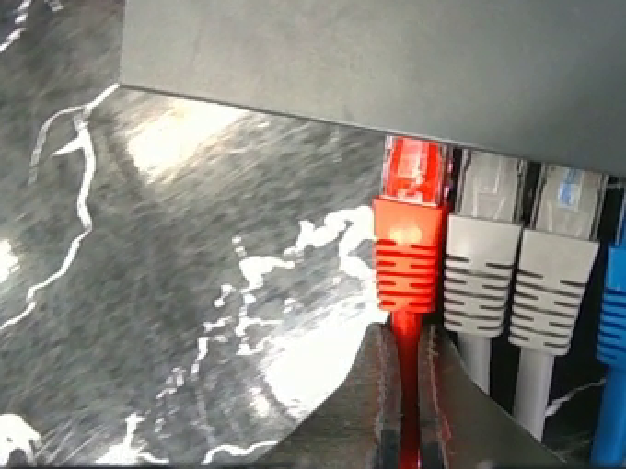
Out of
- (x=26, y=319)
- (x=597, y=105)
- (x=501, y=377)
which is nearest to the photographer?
(x=597, y=105)

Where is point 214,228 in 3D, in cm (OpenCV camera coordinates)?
(-2.1, -0.1, 16.6)

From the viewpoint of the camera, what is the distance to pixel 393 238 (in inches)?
5.14

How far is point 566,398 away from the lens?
0.142 meters

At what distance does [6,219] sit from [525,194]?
12.7cm

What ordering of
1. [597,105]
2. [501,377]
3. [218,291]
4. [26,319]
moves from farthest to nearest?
[26,319]
[218,291]
[501,377]
[597,105]

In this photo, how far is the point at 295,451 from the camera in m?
0.083

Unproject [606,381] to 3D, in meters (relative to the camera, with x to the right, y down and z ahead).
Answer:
(0.054, 0.027, 0.127)

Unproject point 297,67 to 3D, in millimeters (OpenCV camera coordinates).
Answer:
(-2, -27, 120)

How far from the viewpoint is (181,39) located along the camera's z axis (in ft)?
0.414

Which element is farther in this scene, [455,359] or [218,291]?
[218,291]

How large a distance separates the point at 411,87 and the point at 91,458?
0.129 meters

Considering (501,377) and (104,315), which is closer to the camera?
(501,377)

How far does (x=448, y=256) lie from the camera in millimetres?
128

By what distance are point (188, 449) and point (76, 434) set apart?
0.031m

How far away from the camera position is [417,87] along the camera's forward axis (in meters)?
0.115

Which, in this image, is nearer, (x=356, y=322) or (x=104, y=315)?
(x=356, y=322)

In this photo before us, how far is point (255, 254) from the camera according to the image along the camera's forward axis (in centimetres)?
16.3

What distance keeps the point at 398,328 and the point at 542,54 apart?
0.056m

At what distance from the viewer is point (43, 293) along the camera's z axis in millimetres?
186

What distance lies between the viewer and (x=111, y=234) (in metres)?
0.176

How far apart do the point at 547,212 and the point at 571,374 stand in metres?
0.040

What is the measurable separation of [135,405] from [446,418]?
0.355ft
